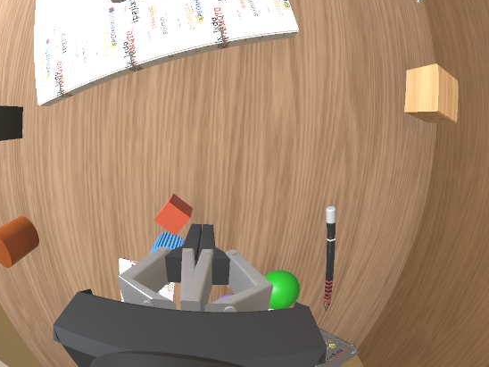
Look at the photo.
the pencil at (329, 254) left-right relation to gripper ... Right.
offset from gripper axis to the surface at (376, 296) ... 212 mm to the right, 119 mm down.
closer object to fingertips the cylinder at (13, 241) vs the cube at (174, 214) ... The cube.
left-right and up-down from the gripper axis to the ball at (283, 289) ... 63 mm to the right, 40 mm down.
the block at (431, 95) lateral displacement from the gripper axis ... 195 mm to the right.
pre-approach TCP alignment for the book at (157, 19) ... 31 mm to the left, 163 mm up.
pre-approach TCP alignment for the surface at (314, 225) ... 95 mm to the right, 0 mm up.
